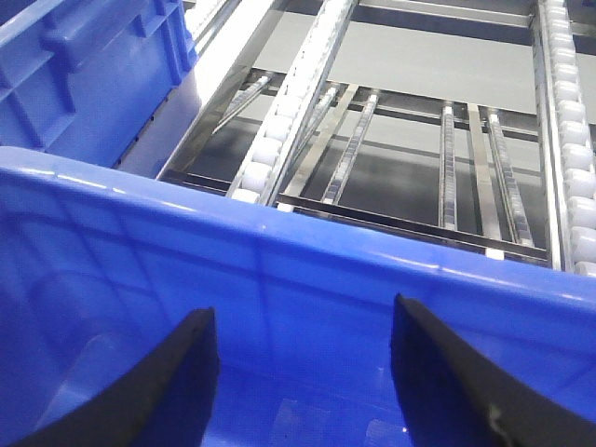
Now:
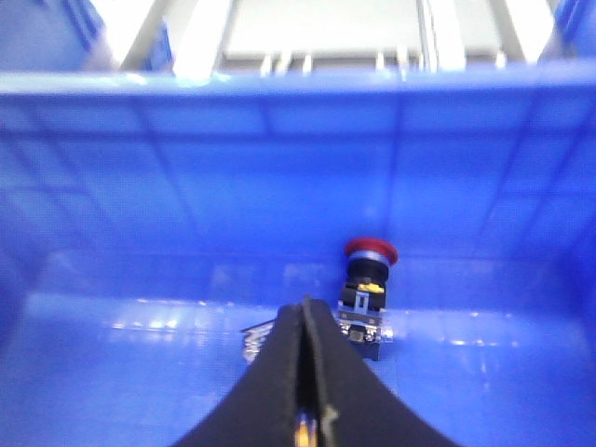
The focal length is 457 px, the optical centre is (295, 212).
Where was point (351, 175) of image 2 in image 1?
hidden
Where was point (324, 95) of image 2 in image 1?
[521, 299]
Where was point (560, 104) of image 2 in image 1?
out of view
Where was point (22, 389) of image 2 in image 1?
out of view
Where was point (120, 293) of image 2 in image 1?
hidden
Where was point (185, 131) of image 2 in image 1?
[305, 281]
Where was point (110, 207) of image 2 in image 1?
[178, 315]
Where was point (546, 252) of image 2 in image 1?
out of view
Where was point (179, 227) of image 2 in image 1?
[252, 350]
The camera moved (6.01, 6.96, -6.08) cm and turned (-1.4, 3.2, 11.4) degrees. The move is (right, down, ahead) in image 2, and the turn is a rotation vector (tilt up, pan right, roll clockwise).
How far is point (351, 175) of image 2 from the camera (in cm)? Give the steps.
Match in image 1: hidden, so can't triangulate
Depth ≈ 27.3 cm
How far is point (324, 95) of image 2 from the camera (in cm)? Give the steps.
Match in image 1: (521, 299)
Lens distortion: small
With the camera's turn undone = (521, 299) rotated by (1.4, -3.2, -11.4) degrees = (501, 243)
Shift in x = 501 - 324 = 177 px
Pixels from centre = 501 - 295 = 206 px
Depth = (focal length * move right - pixels from centre * move ahead) / shift = (457 * 6.01 - 206 * (-6.08)) / 177 = (2746.57 - (-1252.48)) / 177 = 3999.05 / 177 = 22.6 cm
